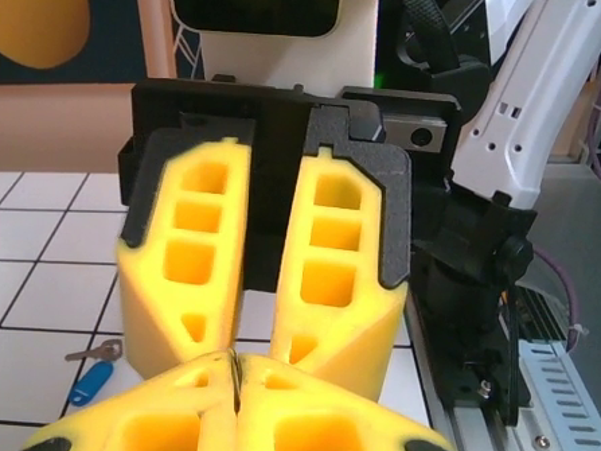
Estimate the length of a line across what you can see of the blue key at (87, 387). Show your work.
Actual size ≈ 4.7 cm
Edges: (72, 405), (109, 362)
Apparent size = √((109 - 72)² + (405 - 362)²) = 57 px
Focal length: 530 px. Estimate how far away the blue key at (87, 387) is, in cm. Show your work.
Distance from the camera = focal length · actual size / apparent size = 530 · 4.7 / 57 = 43.7 cm
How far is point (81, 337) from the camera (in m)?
0.512
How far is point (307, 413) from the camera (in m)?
0.071
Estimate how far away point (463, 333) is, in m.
0.472
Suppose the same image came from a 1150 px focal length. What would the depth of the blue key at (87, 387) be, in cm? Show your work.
Distance from the camera = focal length · actual size / apparent size = 1150 · 4.7 / 57 = 94.8 cm
